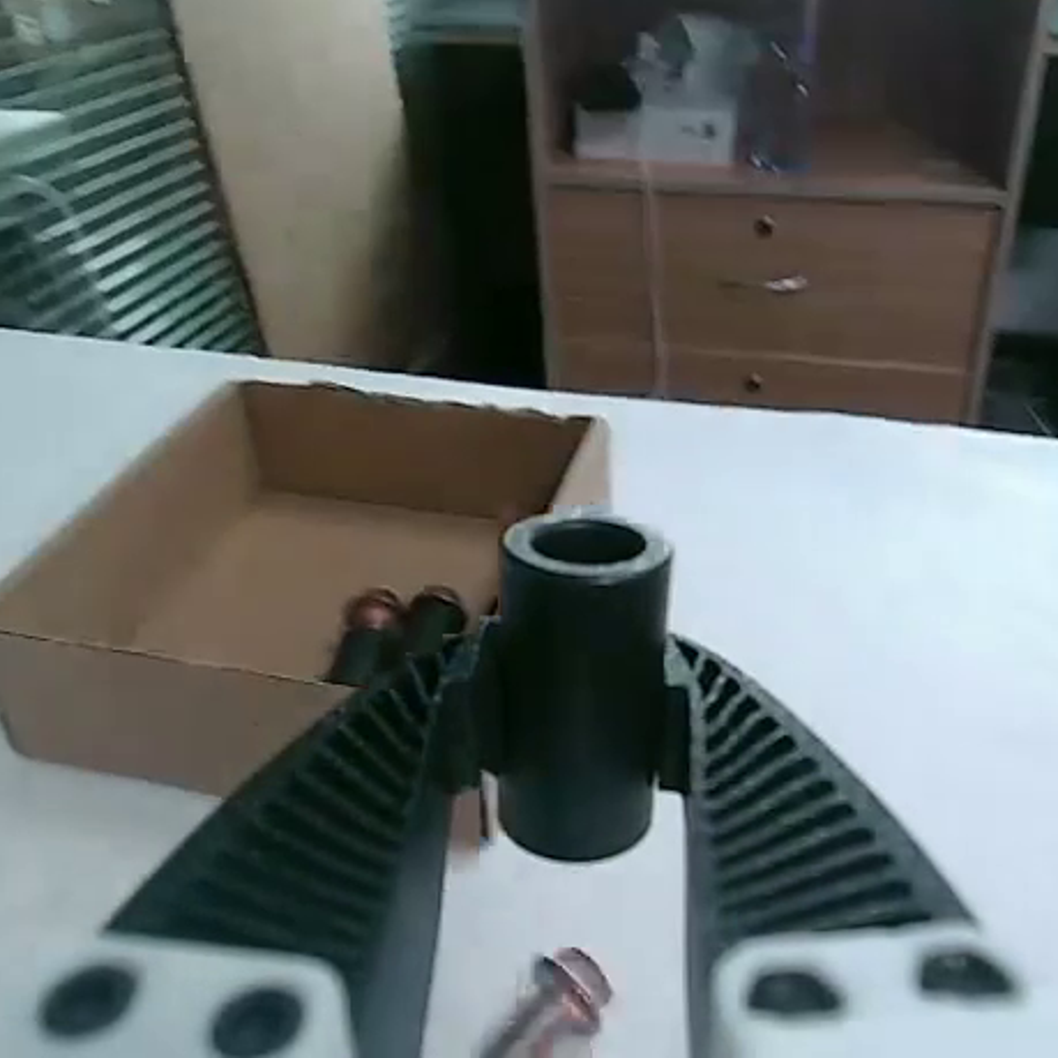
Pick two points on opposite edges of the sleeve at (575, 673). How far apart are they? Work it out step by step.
True size ≈ 4.5 cm
Edges: (572, 861), (578, 513)
Apparent size = √((578 − 572)² + (861 − 513)²) = 348 px
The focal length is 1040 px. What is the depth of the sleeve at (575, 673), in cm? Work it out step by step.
Depth = focal length × true size / apparent size = 1040 × 4.5 / 348 = 13.4 cm
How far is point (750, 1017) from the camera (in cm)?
7.2
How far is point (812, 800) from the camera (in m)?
0.099
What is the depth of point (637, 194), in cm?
163.2
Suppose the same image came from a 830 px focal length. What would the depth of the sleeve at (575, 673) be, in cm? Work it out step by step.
Depth = focal length × true size / apparent size = 830 × 4.5 / 348 = 10.7 cm
